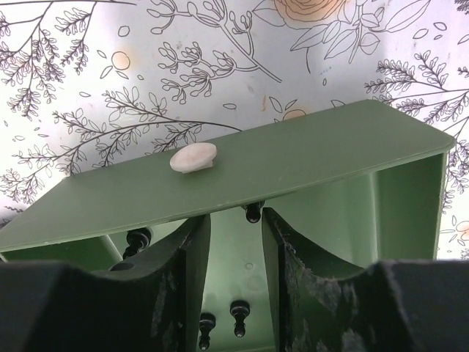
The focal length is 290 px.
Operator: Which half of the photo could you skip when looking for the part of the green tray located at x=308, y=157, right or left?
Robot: left
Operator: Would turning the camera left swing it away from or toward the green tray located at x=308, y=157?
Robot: away from
